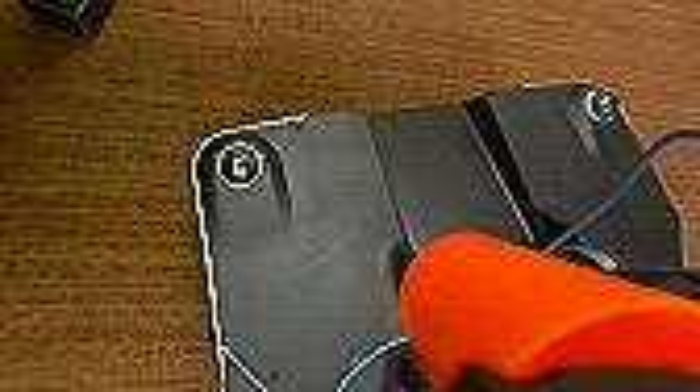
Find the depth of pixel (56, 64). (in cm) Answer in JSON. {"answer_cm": 63.3}
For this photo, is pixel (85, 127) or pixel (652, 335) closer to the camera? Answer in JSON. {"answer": "pixel (652, 335)"}
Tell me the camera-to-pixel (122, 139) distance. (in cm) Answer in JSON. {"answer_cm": 54.7}
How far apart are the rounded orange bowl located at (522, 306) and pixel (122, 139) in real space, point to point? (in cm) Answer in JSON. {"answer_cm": 58.7}
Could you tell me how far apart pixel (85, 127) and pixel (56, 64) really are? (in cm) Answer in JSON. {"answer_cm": 15.5}
